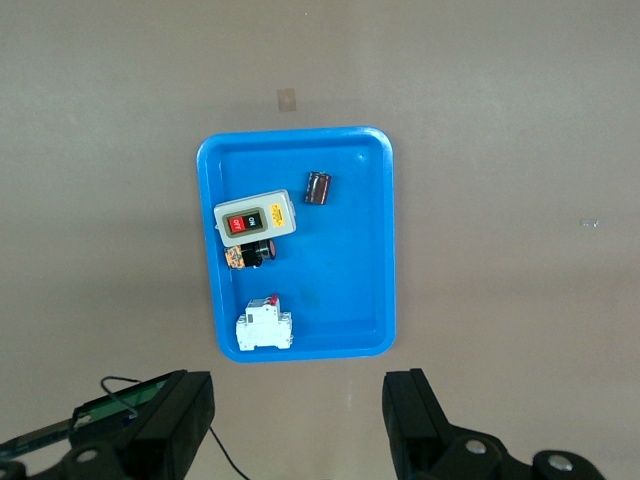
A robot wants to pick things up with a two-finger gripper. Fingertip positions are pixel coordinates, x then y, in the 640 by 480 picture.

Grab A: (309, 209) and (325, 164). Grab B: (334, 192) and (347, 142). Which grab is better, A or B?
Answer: A

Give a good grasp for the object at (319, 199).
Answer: [[300, 183], [335, 191]]

